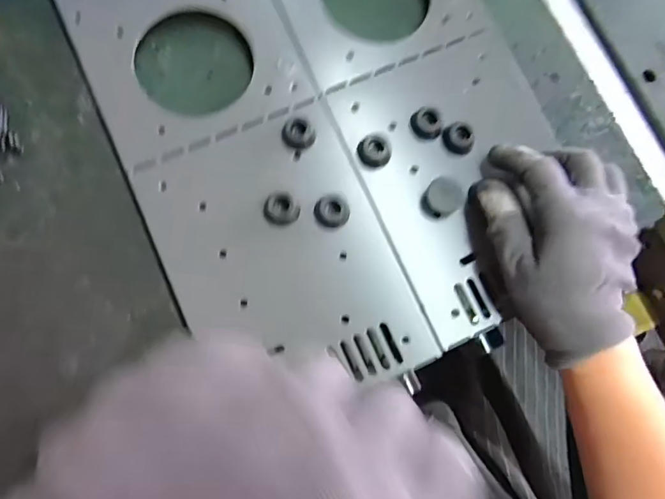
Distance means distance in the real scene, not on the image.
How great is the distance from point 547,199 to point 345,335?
0.514 feet

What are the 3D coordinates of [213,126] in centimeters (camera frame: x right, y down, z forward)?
(-8.7, -9.0, 34.6)

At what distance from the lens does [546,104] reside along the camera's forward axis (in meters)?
0.38

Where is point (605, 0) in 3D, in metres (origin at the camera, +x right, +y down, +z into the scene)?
(0.232, -0.211, 0.403)

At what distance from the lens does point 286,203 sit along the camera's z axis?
1.065ft

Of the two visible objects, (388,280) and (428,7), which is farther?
(428,7)

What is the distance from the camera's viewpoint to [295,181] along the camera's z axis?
341 mm

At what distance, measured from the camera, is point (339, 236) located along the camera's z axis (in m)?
0.34

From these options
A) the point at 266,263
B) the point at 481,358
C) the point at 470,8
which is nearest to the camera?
the point at 266,263

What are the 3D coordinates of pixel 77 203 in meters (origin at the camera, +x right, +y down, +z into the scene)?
(-0.183, -0.033, 0.340)

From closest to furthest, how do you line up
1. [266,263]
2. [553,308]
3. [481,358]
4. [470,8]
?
[553,308], [266,263], [470,8], [481,358]

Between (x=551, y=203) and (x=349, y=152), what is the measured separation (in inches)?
5.51

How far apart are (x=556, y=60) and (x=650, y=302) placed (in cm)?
22.9

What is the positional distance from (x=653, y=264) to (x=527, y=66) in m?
0.20

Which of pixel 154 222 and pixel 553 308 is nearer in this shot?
pixel 553 308

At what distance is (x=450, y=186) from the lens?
1.085ft

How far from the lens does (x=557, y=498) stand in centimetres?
42.1

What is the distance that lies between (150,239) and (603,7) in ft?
1.36

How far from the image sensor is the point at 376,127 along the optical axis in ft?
1.15

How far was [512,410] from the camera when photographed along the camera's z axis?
1.471ft

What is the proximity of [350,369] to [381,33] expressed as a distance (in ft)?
0.83

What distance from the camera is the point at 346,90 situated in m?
0.36

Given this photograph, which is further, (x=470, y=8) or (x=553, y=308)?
(x=470, y=8)
